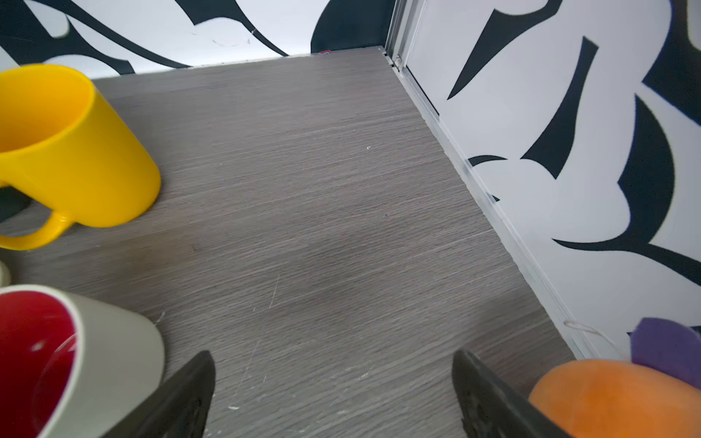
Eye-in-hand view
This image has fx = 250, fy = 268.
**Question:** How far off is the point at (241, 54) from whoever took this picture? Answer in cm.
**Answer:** Depth: 38.5 centimeters.

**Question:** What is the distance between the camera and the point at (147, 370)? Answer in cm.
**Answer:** That's 16.6 centimeters.

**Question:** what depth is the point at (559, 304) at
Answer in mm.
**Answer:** Around 281 millimeters.

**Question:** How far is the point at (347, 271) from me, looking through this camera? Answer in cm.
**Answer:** 23.3 centimeters, roughly.

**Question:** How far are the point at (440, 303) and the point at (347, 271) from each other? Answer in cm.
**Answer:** Somewhere around 9.0 centimeters.

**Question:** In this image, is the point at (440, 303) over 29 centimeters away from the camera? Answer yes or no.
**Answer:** no

